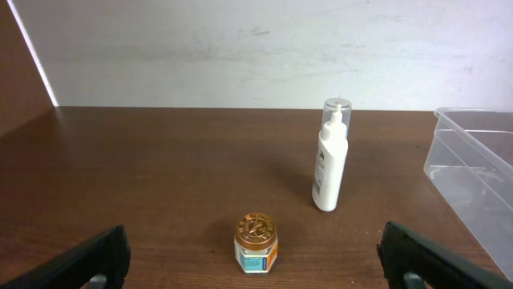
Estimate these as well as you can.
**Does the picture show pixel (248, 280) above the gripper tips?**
No.

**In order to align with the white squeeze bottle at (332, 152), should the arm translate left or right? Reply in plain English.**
With respect to the fingers, the white squeeze bottle at (332, 152) is located on the right.

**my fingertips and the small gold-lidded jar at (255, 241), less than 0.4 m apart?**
yes

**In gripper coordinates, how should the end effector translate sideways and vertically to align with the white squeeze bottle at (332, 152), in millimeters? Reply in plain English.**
The sideways and vertical offset from the gripper's axis to the white squeeze bottle at (332, 152) is 84 mm to the right and 66 mm down.

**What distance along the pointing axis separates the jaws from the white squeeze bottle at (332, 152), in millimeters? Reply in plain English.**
The forward distance from the fingertips along the tool axis to the white squeeze bottle at (332, 152) is 192 mm.

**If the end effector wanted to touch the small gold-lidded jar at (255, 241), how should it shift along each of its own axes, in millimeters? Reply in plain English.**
The TCP reaches the small gold-lidded jar at (255, 241) after a tool-frame translation of 3 mm to the left, 119 mm down and 112 mm forward.

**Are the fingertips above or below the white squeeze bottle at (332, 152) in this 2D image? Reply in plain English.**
The fingertips appear below the white squeeze bottle at (332, 152) in the 2D image.

